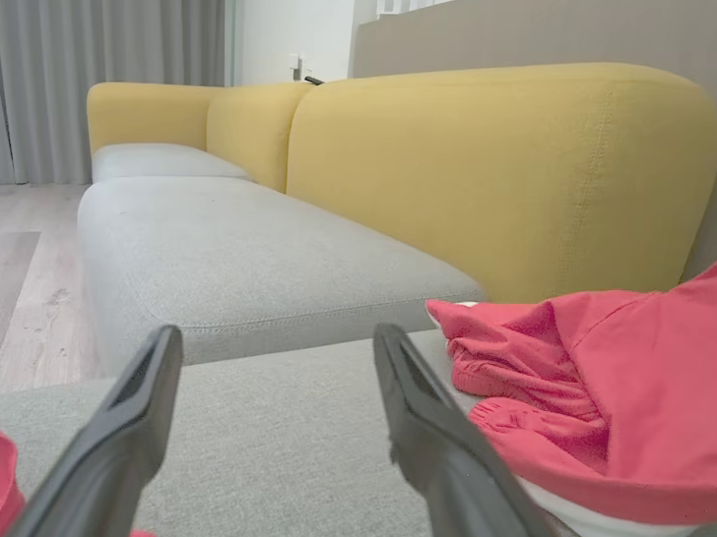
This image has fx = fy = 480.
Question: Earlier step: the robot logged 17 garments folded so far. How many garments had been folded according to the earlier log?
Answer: 17 garments

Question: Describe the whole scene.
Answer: A sofa with light grey seats and yellow backrests stretches away across a room with a pale wood floor and grey curtains. Pinkish-red fabric lies on the grey surface at the lower right, with a bit more at the lower left. Two dark grey gripper fingers reach in from the bottom.

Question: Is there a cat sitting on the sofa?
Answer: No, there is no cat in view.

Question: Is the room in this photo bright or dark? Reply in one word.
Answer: Bright

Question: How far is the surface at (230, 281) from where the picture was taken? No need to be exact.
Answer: 63cm

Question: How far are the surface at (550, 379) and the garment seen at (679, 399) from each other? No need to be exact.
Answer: 7cm

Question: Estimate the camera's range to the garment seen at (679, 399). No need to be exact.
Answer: 29cm

